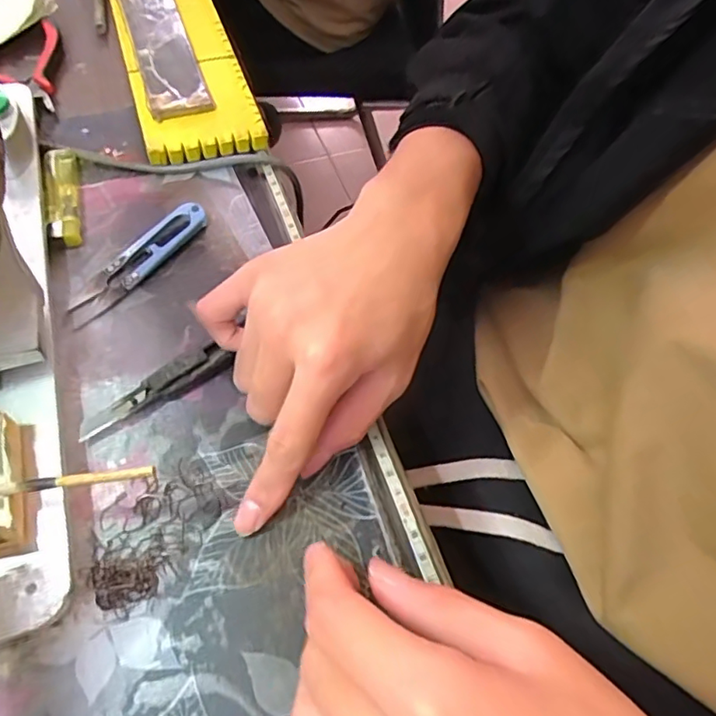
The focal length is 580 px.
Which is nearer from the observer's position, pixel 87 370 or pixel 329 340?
pixel 329 340

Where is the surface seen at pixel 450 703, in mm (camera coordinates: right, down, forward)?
(24, 92, 162)

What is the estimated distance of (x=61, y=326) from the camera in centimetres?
30.8

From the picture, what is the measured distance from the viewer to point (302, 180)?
1305 mm

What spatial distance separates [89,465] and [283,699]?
0.13 m

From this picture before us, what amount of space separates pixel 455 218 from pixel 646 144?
0.297ft

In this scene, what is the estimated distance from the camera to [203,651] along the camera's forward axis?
0.24 metres

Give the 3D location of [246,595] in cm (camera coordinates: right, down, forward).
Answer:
(-4.8, 10.1, 25.3)

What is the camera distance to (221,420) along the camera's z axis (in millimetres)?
291

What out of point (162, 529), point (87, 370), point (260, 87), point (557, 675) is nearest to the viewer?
point (557, 675)

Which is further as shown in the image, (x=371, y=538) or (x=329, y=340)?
(x=371, y=538)

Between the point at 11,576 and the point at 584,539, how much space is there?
0.971 feet

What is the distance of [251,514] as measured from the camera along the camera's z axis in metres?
0.26

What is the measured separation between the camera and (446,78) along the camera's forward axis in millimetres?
330

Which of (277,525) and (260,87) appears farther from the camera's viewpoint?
(260,87)

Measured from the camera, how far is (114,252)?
335 mm

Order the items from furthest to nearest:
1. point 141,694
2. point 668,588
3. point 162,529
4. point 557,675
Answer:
point 668,588 > point 162,529 > point 141,694 > point 557,675

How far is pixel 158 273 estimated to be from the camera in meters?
0.33

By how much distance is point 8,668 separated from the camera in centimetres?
23.0

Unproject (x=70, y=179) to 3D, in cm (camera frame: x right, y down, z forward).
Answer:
(-18.6, -11.5, 36.0)

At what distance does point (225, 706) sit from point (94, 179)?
30.5cm

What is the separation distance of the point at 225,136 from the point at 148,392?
190 mm

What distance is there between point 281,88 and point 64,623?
73.4 cm
